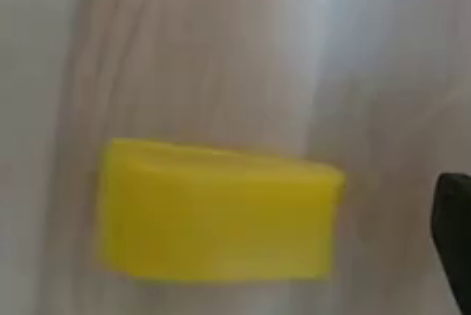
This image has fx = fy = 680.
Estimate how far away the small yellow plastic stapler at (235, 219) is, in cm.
10.8
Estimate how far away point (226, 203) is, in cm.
10.3
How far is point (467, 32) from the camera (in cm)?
11.7
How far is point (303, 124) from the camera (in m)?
0.119
